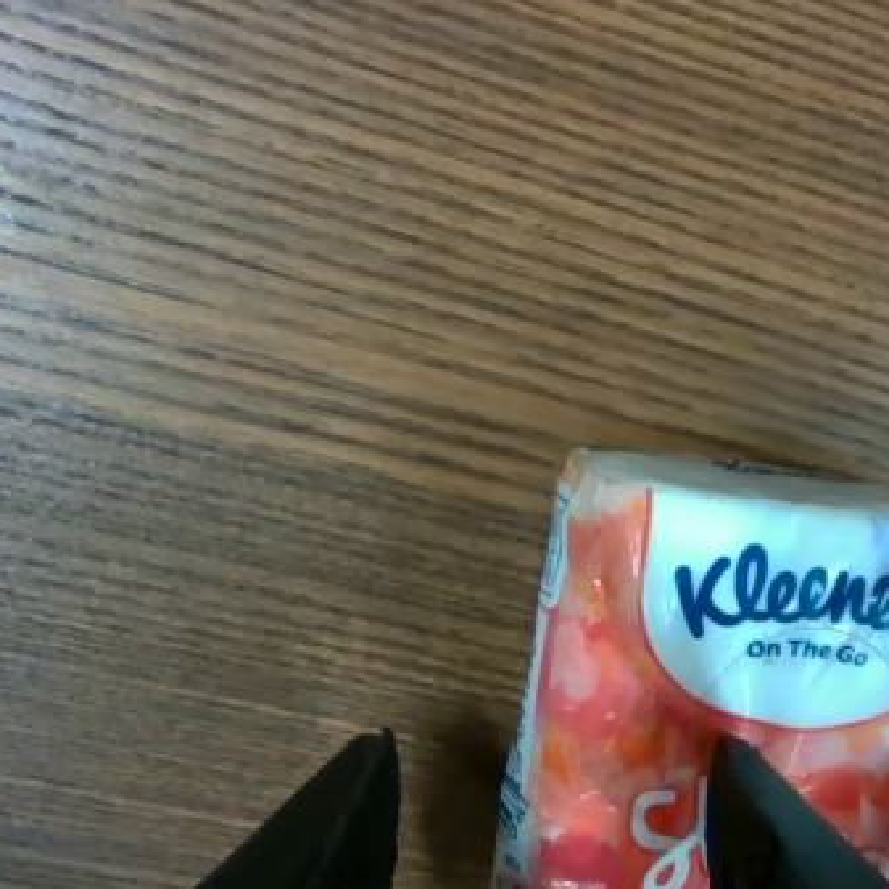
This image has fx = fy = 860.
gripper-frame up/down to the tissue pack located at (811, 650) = 1.6 cm up
